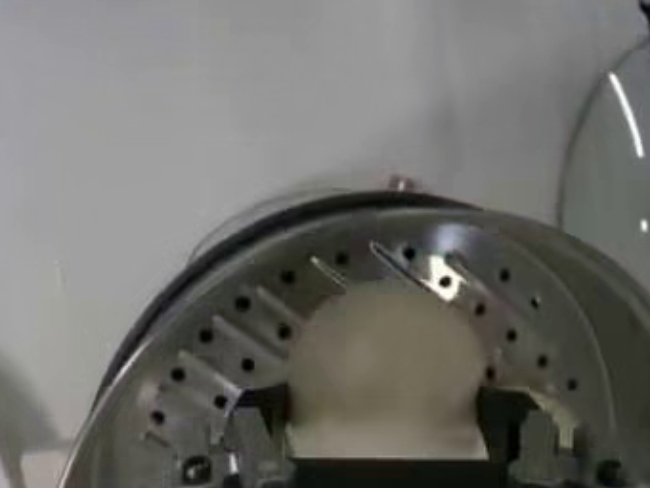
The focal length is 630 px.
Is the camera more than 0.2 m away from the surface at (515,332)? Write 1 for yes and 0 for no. 1
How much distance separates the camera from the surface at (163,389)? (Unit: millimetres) about 295 mm
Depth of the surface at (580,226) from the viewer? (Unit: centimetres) about 48.6 cm
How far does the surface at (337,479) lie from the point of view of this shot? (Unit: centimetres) about 15.1 cm
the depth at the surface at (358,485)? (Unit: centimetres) about 14.8 cm
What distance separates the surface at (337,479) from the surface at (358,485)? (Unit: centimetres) about 0.6 cm
